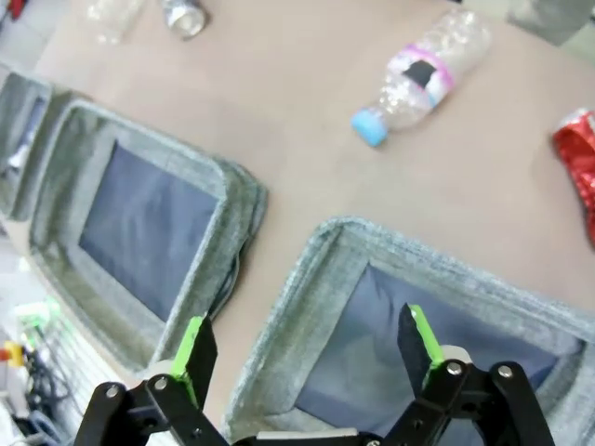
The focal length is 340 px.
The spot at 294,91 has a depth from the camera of thirty-four centimetres.
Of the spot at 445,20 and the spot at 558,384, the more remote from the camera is the spot at 445,20.
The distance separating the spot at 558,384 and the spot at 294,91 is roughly thirty-nine centimetres.
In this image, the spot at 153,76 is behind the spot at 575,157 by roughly nineteen centimetres.
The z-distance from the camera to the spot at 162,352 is twenty-seven centimetres.
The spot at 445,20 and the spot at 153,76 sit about thirty-seven centimetres from each other.
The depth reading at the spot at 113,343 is thirty-one centimetres.
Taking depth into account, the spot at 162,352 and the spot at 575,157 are forty centimetres apart.
